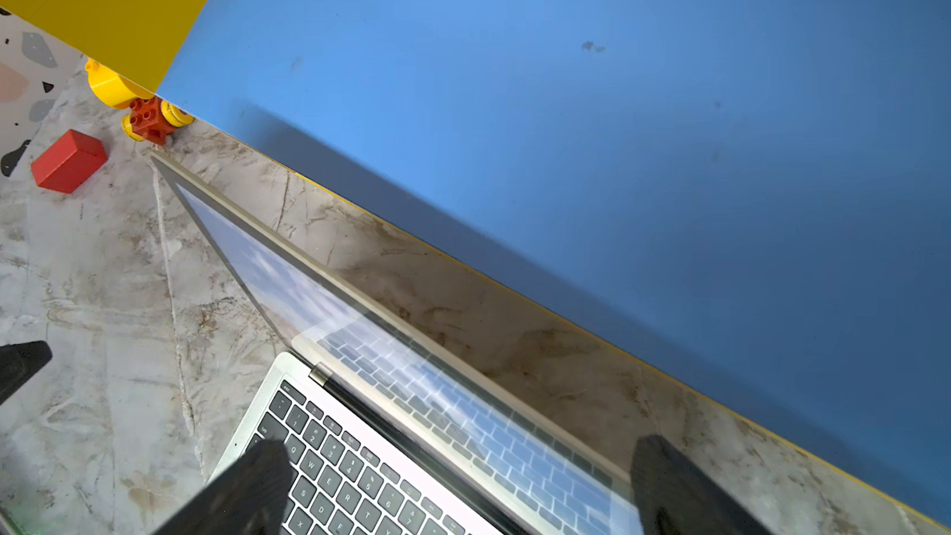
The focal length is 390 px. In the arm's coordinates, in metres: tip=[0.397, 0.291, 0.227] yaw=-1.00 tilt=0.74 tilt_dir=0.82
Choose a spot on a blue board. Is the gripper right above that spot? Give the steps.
Blue board: at (680, 103)
Going straight down, the gripper lands at: (491, 423)
Gap right in the picture ≈ 0.078 m
Gap up in the picture ≈ 0.115 m
Picture right, in the arm's axes = (cos(yaw), sin(yaw)) = (cos(-1.00), sin(-1.00)) = (0.540, -0.841)
Picture up, in the arm's axes = (-sin(yaw), cos(yaw)) = (0.841, 0.540)
Move = gap right * picture right + gap up * picture up = 0.078 * (0.540, -0.841) + 0.115 * (0.841, 0.540) = (0.139, -0.003) m
Target = tip + move = (0.397, 0.291) + (0.139, -0.003) = (0.536, 0.288) m
Length of the move = sqrt(0.139^2 + (-0.003)^2) = 0.139 m
Lined up (within 0.02 m)? 0.139 >= 0.02, so no
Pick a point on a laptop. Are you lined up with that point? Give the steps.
Laptop: at (445, 489)
Going straight down, the gripper lands at: (491, 423)
Gap right in the picture ≈ -0.060 m
Gap up in the picture ≈ -0.072 m
Picture right, in the arm's axes = (cos(yaw), sin(yaw)) = (cos(-1.00), sin(-1.00)) = (0.540, -0.841)
Picture up, in the arm's axes = (-sin(yaw), cos(yaw)) = (0.841, 0.540)
Move = gap right * picture right + gap up * picture up = -0.060 * (0.540, -0.841) + (-0.072) * (0.841, 0.540) = (-0.093, 0.012) m
Target = tip + move = (0.397, 0.291) + (-0.093, 0.012) = (0.304, 0.303) m
Length of the move = sqrt((-0.093)^2 + 0.012^2) = 0.094 m
Lined up (within 0.02 m)? 0.094 >= 0.02, so no
